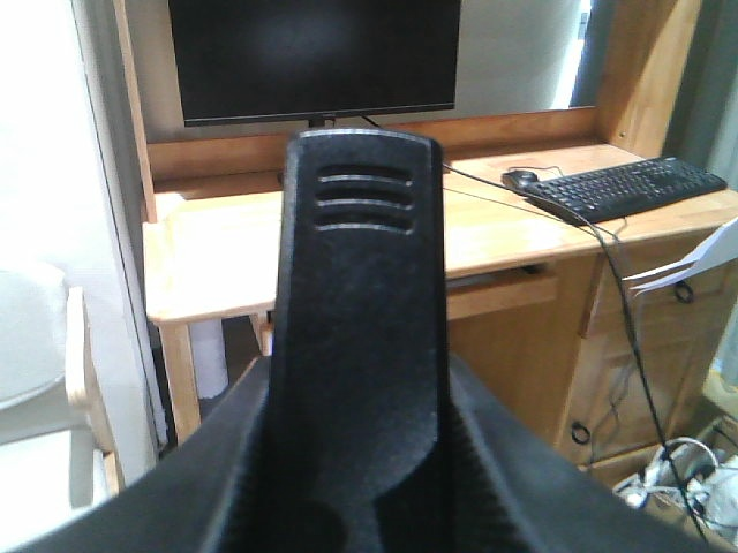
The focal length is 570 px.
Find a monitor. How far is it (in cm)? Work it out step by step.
Position in the image: (257, 60)
Edges: (177, 63), (456, 63)
Size in pixels = 456 - 177 = 279 px
True size ≈ 51.8 cm
Depth = focal length · true size / size in pixels = 570 · 51.8 / 279 = 105.8 cm
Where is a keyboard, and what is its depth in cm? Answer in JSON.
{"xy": [620, 190], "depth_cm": 111.3}
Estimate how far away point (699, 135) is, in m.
1.661
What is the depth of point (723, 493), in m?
1.258
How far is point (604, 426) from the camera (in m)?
1.266
